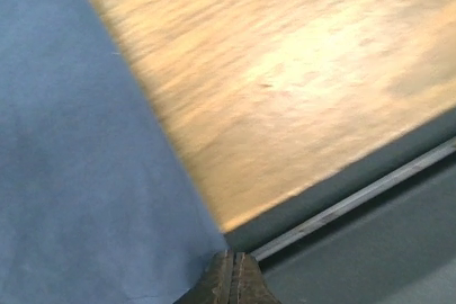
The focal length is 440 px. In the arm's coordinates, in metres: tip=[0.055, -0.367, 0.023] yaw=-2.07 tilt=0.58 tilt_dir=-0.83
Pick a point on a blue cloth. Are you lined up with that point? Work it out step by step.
Blue cloth: at (2, 140)
Where the gripper would land: (229, 245)
Error right in the image ≈ -0.068 m
Error up in the image ≈ 0.043 m
Image right, in the arm's axes = (cos(yaw), sin(yaw)) = (cos(-2.07), sin(-2.07)) = (-0.479, -0.878)
Image up, in the arm's axes = (-sin(yaw), cos(yaw)) = (0.878, -0.479)
Move = error right · image right + error up · image up = -0.068 · (-0.479, -0.878) + 0.043 · (0.878, -0.479) = (0.070, 0.039) m
Target = tip + move = (0.055, -0.367) + (0.070, 0.039) = (0.125, -0.328) m
Distance to move = √(0.070² + 0.039²) = 0.080 m
Lined up (within 0.02 m)? 0.080 ≥ 0.02, so no
